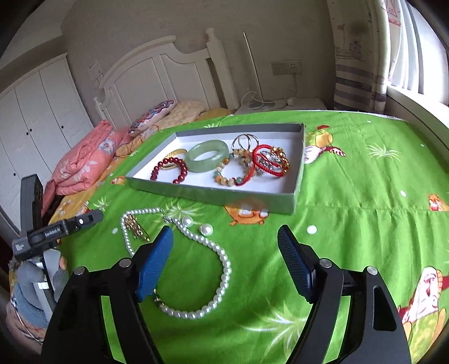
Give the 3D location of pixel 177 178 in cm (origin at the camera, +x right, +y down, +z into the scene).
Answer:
(-8.2, -1.2, 28.7)

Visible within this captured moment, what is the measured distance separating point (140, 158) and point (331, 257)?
1.497 feet

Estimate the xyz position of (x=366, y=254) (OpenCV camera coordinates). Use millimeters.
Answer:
(130, 64, 110)

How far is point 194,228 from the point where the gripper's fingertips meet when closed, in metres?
0.079

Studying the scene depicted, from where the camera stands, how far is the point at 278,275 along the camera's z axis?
131 millimetres

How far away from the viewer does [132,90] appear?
1170 mm

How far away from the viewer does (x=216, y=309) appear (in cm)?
12.1

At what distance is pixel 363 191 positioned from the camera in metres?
0.160

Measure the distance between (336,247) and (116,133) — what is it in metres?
1.440

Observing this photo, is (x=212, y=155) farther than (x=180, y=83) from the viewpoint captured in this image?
No

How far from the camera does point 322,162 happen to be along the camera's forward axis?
0.718 feet

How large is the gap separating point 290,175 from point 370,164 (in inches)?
5.22

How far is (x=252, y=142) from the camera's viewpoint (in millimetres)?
308

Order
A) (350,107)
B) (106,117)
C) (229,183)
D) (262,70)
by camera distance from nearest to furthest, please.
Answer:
(229,183), (350,107), (262,70), (106,117)

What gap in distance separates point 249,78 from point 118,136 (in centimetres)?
103.6

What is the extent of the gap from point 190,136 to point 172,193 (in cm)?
18.3

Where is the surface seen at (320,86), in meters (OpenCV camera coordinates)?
(0.566, -0.590, 0.799)

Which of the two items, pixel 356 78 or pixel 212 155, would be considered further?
pixel 356 78

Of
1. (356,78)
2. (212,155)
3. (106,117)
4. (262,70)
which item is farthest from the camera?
(106,117)

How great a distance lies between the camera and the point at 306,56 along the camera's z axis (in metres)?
0.708

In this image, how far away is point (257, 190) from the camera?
8.43 inches

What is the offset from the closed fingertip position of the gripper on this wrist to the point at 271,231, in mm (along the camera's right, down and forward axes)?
(45, 11, 39)

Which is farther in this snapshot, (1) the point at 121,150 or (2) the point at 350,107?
(1) the point at 121,150

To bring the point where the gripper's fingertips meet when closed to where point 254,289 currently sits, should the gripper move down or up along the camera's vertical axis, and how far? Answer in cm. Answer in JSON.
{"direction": "down", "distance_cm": 5.3}

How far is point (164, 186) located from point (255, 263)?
0.162 metres

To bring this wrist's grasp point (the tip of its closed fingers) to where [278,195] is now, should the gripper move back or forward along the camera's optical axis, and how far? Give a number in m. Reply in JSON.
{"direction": "forward", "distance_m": 0.030}

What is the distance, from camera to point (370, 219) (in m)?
0.133
